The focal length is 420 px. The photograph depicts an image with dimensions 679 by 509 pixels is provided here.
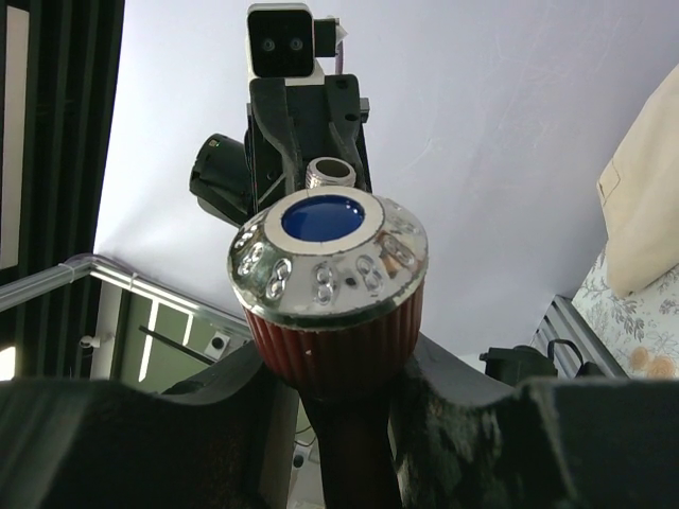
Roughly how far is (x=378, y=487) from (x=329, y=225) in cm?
6.3

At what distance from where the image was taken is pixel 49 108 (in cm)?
190.2

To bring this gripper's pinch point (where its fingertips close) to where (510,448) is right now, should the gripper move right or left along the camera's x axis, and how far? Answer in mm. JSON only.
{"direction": "right", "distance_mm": 19}

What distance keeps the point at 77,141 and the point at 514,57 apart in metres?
2.177

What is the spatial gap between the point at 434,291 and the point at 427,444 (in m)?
0.721

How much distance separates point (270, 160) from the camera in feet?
0.792

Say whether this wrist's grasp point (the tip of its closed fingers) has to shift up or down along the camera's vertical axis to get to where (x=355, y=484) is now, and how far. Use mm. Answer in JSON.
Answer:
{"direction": "down", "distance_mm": 33}

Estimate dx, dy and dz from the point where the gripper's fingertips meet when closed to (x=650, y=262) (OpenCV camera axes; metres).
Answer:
(0.351, -0.015, 0.318)

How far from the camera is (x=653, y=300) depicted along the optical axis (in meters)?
0.479

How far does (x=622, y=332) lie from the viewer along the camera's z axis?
0.512m

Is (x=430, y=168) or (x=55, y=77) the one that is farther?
(x=55, y=77)

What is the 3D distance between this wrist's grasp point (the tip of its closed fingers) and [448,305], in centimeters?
66.8

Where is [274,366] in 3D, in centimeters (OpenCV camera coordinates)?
(-1.4, 2.2, 8.4)

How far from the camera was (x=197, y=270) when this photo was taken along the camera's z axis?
34.33 inches

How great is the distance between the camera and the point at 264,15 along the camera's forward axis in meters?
0.252

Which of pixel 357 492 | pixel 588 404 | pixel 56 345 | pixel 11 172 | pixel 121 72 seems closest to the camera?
pixel 588 404

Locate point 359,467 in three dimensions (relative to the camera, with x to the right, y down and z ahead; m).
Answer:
(0.004, 0.048, 0.095)

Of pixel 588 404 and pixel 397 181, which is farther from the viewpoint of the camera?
pixel 397 181

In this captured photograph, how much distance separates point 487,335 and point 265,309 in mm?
784

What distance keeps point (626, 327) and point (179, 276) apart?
31.34 inches

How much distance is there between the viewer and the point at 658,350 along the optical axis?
44.0 centimetres

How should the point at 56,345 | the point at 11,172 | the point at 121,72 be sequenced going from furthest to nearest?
the point at 56,345, the point at 11,172, the point at 121,72

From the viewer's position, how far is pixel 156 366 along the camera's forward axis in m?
2.832

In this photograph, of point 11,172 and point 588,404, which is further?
point 11,172

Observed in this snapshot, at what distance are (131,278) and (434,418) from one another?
93.7 centimetres

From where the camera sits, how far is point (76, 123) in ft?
6.721

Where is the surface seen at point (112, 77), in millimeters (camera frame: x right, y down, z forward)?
(-1157, -912, 2062)
